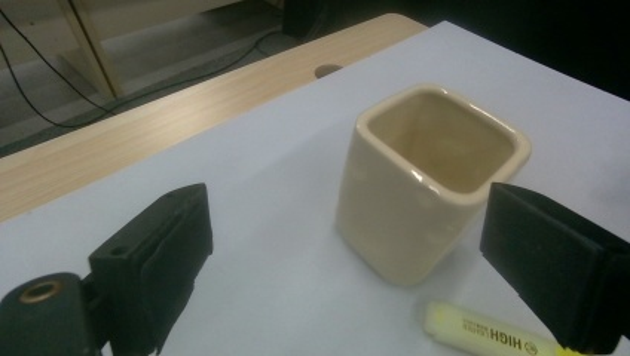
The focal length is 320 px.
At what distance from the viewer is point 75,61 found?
1.365m

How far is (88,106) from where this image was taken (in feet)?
4.203

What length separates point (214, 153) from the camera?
11.76 inches

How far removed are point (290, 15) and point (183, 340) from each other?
162.5cm

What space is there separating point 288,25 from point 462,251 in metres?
1.594

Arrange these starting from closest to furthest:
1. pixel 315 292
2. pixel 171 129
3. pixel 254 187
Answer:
1. pixel 315 292
2. pixel 254 187
3. pixel 171 129

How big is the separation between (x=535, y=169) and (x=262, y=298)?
294 millimetres

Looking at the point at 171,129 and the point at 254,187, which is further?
the point at 171,129

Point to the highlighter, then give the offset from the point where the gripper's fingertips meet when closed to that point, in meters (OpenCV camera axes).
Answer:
[482, 335], offset (0.095, 0.092, 0.088)

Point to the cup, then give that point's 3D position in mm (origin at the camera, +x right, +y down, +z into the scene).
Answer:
(422, 184), at (51, 3, 154)

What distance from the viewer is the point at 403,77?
41.3 cm

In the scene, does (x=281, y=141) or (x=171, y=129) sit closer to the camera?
(x=281, y=141)

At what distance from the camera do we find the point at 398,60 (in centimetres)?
44.1

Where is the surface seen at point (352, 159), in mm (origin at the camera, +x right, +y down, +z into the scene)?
(22, -11, 190)

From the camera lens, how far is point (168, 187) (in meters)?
0.269

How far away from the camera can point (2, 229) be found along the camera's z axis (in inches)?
9.13

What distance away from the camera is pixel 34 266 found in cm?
21.7

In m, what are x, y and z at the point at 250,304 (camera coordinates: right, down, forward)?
(-0.043, 0.085, 0.215)

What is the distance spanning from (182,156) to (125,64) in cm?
154.9
